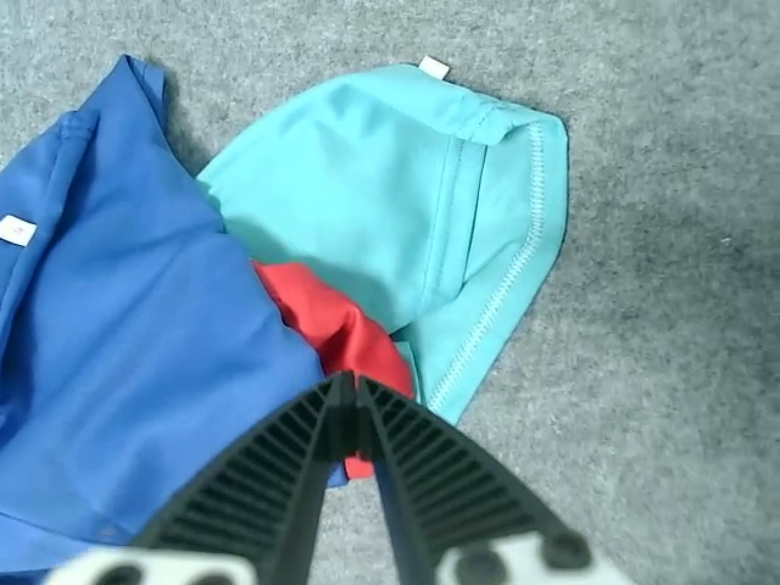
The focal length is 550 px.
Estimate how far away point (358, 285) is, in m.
0.229
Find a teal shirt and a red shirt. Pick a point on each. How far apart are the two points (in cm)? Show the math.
Teal shirt: at (379, 207), depth ≈ 23.3 cm
Red shirt: at (335, 335), depth ≈ 20.9 cm
Gap in the image plane ≈ 5.4 cm
Depth gap = 23.3 - 20.9 = 2.4 cm
Total distance = √(gap in the image plane² + depth gap²) = √(5.4² + 2.4²) = 5.9 cm
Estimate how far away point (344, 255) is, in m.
0.230
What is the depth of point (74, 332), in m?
0.218
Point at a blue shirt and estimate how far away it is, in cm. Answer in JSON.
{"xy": [111, 317], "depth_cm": 21.7}
